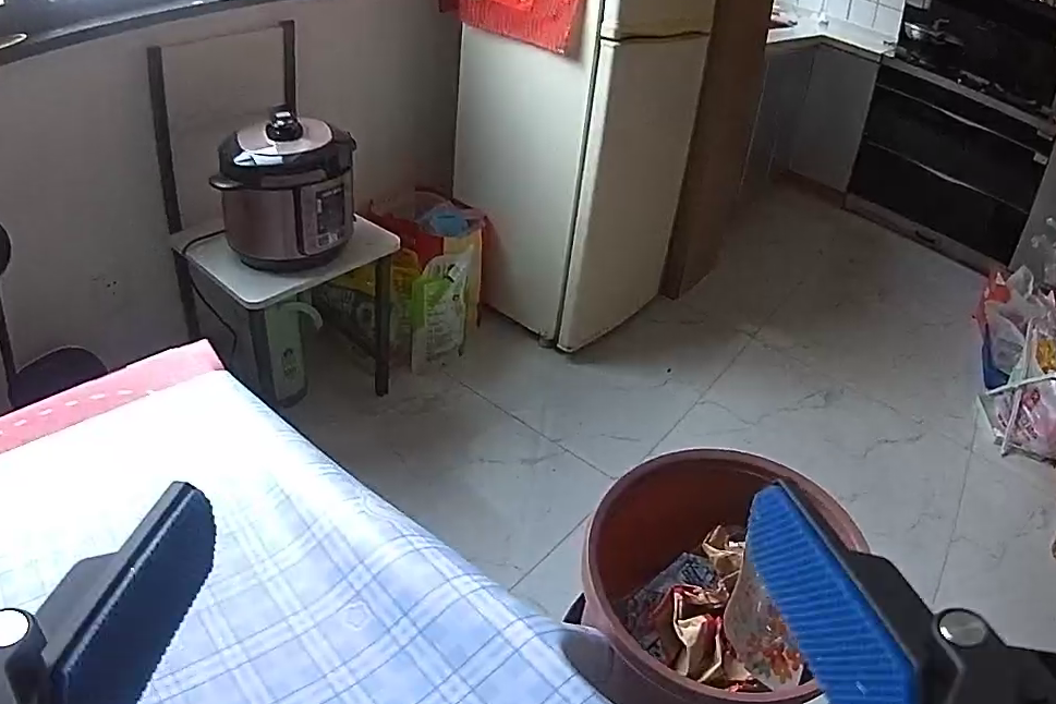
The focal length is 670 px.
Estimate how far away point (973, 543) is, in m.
1.287
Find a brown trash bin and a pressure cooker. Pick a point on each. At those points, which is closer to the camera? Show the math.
Brown trash bin: at (668, 501), depth ≈ 57.9 cm
Pressure cooker: at (280, 177), depth ≈ 116.3 cm
Depths: 57.9 < 116.3
Closer to the camera: brown trash bin
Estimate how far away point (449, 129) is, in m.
1.960
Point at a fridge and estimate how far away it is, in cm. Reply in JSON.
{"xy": [571, 147], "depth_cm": 154.1}
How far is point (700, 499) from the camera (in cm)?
58.8
